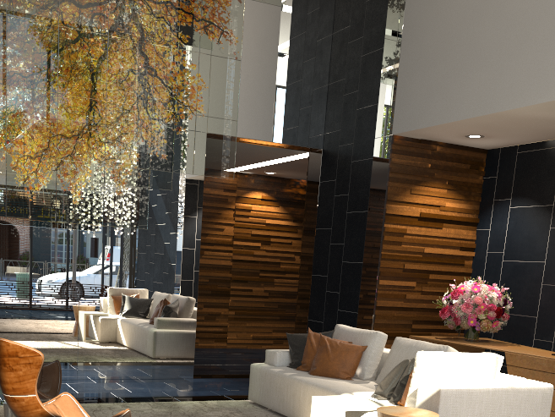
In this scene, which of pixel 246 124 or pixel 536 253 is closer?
pixel 536 253

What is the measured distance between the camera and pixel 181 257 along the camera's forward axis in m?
8.47

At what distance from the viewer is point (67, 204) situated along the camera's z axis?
6981mm

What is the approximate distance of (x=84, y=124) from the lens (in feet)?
23.3

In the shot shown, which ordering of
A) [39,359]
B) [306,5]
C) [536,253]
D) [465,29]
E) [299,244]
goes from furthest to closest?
1. [299,244]
2. [306,5]
3. [536,253]
4. [465,29]
5. [39,359]

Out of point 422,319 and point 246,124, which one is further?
point 246,124

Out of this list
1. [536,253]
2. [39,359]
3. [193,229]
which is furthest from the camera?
[193,229]

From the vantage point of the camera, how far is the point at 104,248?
26.4 feet

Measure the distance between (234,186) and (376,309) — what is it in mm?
4593

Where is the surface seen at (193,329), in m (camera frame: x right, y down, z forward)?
(-0.98, 1.38, 8.51)

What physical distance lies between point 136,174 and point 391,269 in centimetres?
292

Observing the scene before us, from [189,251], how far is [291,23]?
284cm

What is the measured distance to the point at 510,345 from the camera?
7473mm

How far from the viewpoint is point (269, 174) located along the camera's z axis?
12.2 m

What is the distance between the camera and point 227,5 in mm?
7846

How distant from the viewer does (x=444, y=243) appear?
27.9 ft

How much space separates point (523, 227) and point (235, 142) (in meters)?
3.17

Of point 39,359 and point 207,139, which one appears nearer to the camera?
point 39,359

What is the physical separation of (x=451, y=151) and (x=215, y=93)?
2.69m

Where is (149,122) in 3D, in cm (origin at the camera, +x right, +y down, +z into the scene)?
(-123, -80, 741)

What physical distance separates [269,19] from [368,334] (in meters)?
4.14

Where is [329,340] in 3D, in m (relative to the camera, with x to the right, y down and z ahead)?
(0.49, 1.18, 6.67)

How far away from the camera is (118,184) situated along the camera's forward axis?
723 centimetres
